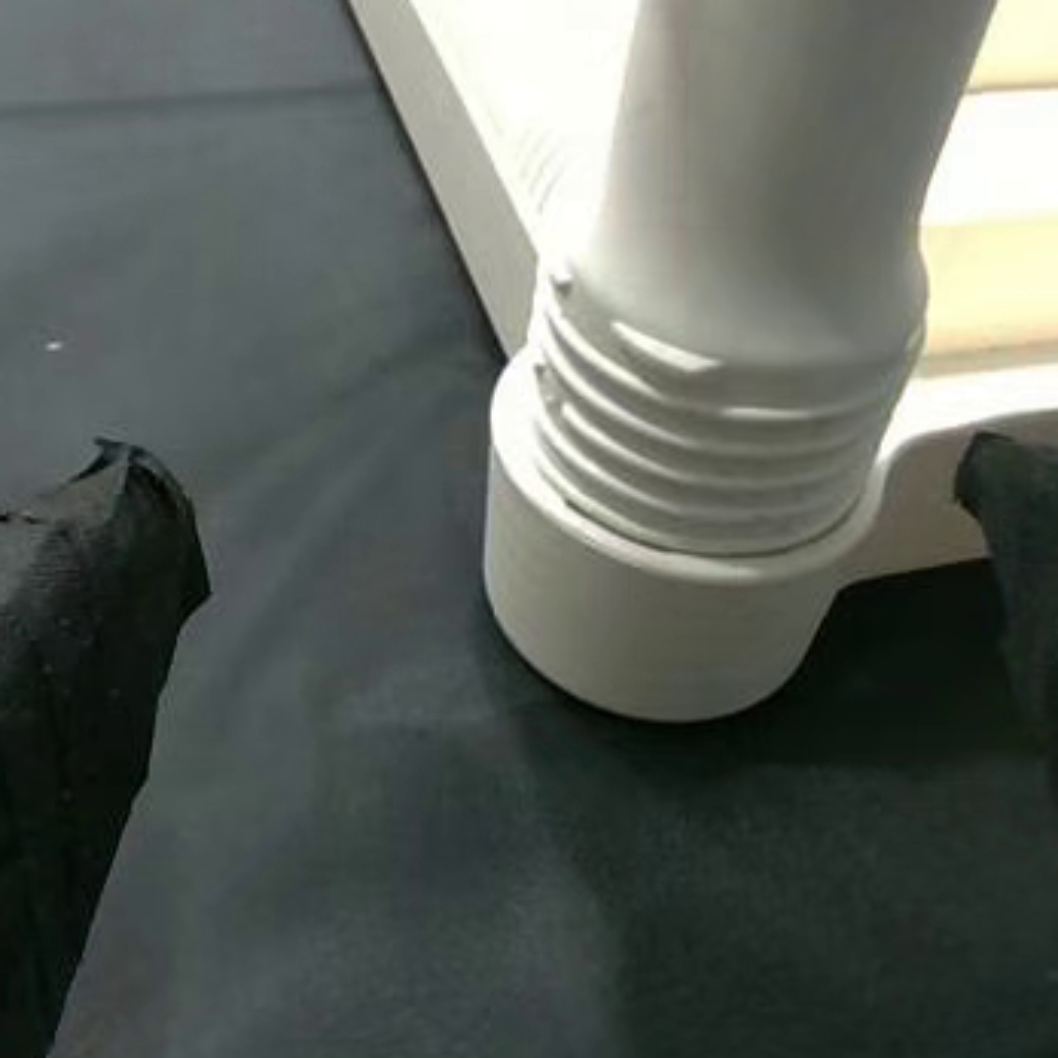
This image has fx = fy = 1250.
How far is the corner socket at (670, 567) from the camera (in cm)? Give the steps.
Actual size ≈ 4.7 cm
Edges: (487, 520), (826, 608)
Size in pixels = √((826 - 487)² + (608 - 520)²) = 350 px
Depth = focal length · actual size / size in pixels = 1250 · 4.7 / 350 = 16.8 cm
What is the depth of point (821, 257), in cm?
12.6
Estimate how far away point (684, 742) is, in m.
0.17
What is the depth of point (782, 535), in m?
0.15
